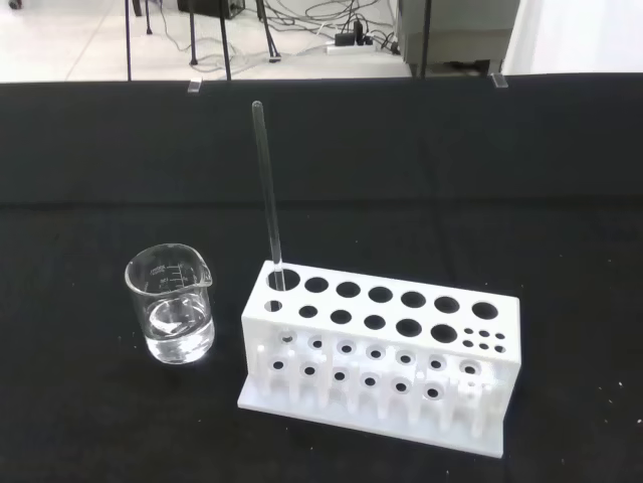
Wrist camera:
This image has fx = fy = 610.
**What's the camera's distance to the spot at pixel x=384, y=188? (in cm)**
79.5

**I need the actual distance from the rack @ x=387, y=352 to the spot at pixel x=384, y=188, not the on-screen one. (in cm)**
33.7

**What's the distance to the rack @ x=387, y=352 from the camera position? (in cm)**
50.0

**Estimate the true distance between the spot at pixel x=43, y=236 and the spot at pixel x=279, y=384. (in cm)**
36.0

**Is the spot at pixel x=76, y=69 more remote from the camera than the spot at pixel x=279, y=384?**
Yes.

